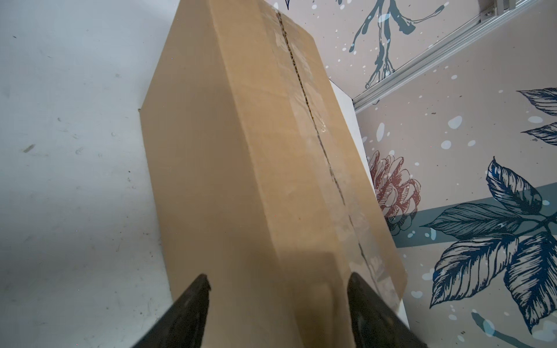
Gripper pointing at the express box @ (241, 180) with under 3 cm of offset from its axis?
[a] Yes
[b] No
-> b
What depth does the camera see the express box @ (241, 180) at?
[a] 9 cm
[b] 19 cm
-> a
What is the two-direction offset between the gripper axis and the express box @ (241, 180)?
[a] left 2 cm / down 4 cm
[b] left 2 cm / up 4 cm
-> b
